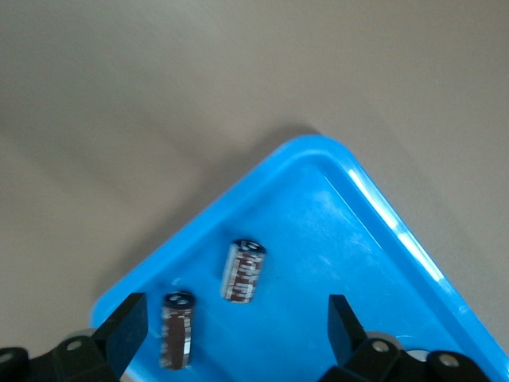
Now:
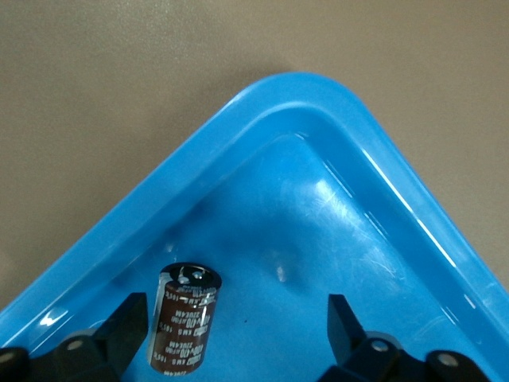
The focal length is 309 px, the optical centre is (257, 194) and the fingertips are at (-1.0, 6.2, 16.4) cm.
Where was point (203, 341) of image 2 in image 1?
[255, 285]
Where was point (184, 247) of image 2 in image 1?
[243, 230]
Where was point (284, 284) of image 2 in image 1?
[302, 255]
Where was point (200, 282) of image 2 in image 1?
[254, 250]
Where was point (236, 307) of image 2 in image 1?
[272, 268]
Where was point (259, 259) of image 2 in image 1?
[288, 239]
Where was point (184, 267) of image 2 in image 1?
[243, 241]
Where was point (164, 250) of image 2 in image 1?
[231, 231]
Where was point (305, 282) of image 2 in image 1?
[316, 255]
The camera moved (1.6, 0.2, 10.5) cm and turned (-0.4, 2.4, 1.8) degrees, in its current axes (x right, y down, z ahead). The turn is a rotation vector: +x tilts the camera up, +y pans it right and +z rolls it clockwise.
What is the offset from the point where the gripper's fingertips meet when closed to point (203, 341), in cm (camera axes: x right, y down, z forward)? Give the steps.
Same point in image 1: (255, 285)
Lens distortion: small
Corrected for the turn = (255, 285) rotated by (0.4, -2.4, -1.8) degrees = (245, 283)
Parallax in y = 283 - 341 = -58 px
Pixels from centre = 283 - 194 = 89 px
Depth = (focal length * move down - pixels from centre * move ahead) / parallax = (309 * 0.2 - 89 * 10.5) / (-58) = (61.8 - 934.5) / (-58) = -872.7 / (-58) = 15.0 cm
Right of the camera = (x - centre x) * depth / focal length = (203 - 257) * 15.0 / 309 = -2.6 cm
Down from the camera = (y - centre y) * depth / focal length = (341 - 194) * 15.0 / 309 = 7.1 cm
From the fingertips = (right, down, depth) - fingertips = (-2.6, 7.1, 15.0) - (-1.0, 6.2, 16.4) = (-1.6, 0.9, -1.4) cm
Between the fingers? yes
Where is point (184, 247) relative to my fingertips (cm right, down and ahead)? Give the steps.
Same point in image 1: (243, 230)
Lens distortion: small
Corrected for the turn = (243, 230) rotated by (0.4, -2.4, -1.8) degrees = (231, 229)
Parallax in x = 231 - 184 = 47 px
Pixels from centre = 231 - 257 = -26 px
Depth = (focal length * move right - pixels from centre * move ahead) / parallax = (309 * 1.6 - (-26) * 10.5) / 47 = (494.4 - (-273)) / 47 = 767.4 / 47 = 16.3 cm
Right of the camera = (x - centre x) * depth / focal length = (184 - 257) * 16.3 / 309 = -3.9 cm
Down from the camera = (y - centre y) * depth / focal length = (247 - 194) * 16.3 / 309 = 2.8 cm
From the fingertips = (right, down, depth) - fingertips = (-3.9, 2.8, 16.3) - (-1.0, 6.2, 16.4) = (-2.9, -3.4, -0.1) cm
Between the fingers? no
